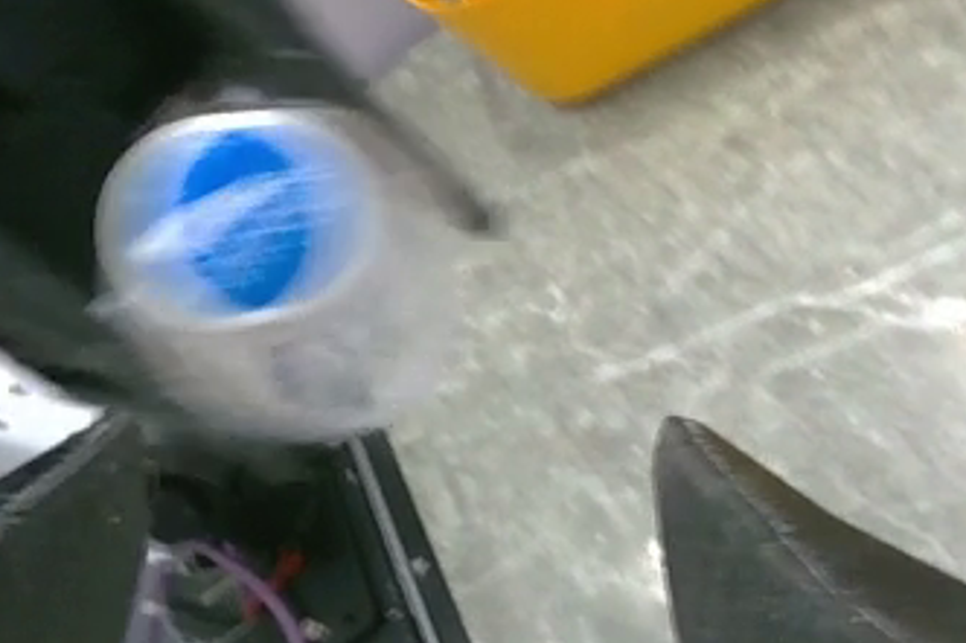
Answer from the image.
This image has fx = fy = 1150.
the bottle at x=304, y=324 offset left or right of the jaws - 2cm to the left
forward distance from fingertips along the tool axis to the bottle at x=304, y=324 - 6cm
